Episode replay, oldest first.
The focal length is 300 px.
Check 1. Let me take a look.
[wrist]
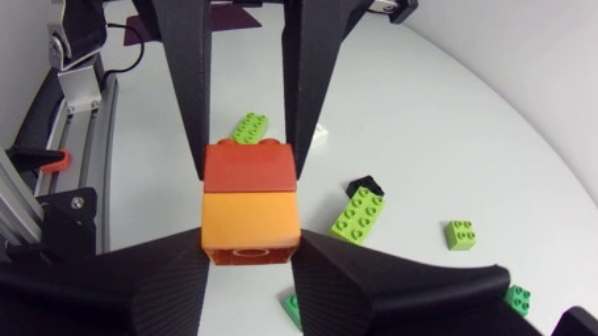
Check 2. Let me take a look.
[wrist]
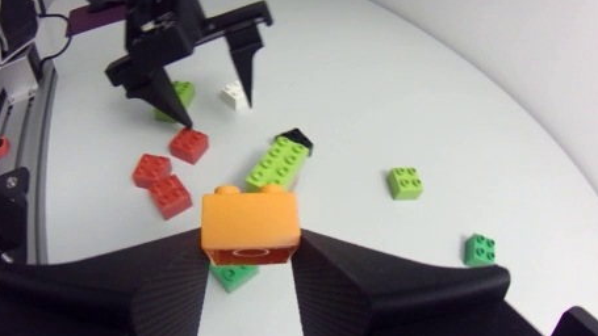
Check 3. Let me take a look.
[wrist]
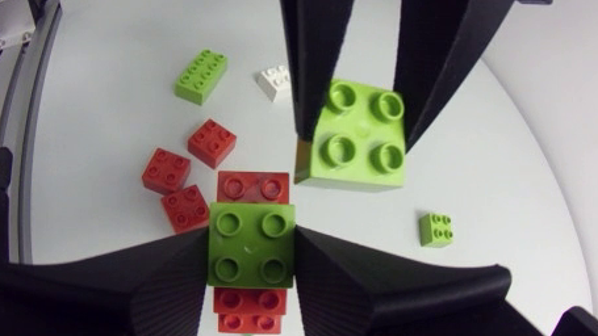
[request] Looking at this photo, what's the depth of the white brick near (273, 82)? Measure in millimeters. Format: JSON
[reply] {"result_mm": 306}
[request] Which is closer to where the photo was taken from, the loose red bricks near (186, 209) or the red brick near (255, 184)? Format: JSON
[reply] {"result": "red brick"}
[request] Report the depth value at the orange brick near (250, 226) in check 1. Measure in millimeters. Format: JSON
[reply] {"result_mm": 101}
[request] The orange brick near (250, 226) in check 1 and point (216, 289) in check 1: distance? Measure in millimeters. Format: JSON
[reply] {"result_mm": 182}
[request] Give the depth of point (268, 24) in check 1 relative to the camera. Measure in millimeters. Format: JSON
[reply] {"result_mm": 721}
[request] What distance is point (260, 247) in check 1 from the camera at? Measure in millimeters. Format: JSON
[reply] {"result_mm": 99}
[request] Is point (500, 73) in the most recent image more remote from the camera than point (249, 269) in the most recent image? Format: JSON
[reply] {"result": true}
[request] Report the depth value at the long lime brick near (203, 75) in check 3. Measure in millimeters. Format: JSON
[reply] {"result_mm": 277}
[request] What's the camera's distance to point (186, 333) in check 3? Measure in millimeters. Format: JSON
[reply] {"result_mm": 73}
